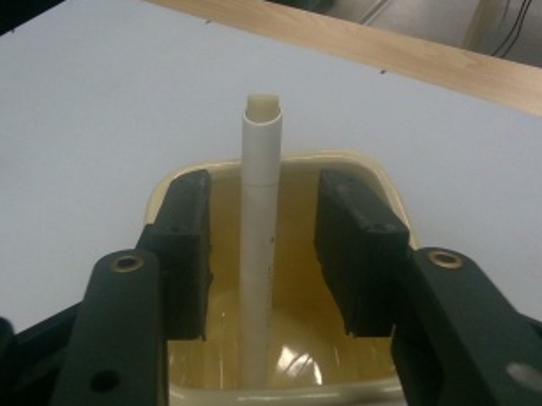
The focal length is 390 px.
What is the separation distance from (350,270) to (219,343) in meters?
0.14

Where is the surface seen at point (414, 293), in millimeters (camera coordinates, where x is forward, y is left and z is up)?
(72, -26, -16)

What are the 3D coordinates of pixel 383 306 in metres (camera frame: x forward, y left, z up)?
(0.082, -0.023, -0.022)

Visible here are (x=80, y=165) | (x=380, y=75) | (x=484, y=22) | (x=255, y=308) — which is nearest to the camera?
(x=255, y=308)

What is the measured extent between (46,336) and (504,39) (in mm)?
1667

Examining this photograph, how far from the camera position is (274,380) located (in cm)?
19.1

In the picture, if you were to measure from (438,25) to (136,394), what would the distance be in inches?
74.71

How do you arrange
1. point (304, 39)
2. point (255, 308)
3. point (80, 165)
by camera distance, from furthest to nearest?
point (304, 39)
point (80, 165)
point (255, 308)

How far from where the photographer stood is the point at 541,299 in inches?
8.68

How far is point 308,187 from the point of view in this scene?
0.14 metres

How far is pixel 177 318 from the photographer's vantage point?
3.11 inches

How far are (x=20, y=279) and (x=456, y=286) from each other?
9.80 inches

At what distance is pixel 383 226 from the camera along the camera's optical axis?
81 millimetres

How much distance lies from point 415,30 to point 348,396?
1794 mm

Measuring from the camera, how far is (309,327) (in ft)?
0.67

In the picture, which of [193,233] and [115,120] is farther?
[115,120]

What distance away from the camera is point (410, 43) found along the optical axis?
1.360 ft

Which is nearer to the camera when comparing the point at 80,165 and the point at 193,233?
the point at 193,233

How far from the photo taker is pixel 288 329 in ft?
0.67

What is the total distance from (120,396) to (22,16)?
2.101ft

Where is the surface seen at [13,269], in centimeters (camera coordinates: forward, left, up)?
(23.1, 16.5, -4.3)

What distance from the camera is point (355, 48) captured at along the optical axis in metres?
0.41

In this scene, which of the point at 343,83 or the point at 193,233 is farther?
the point at 343,83
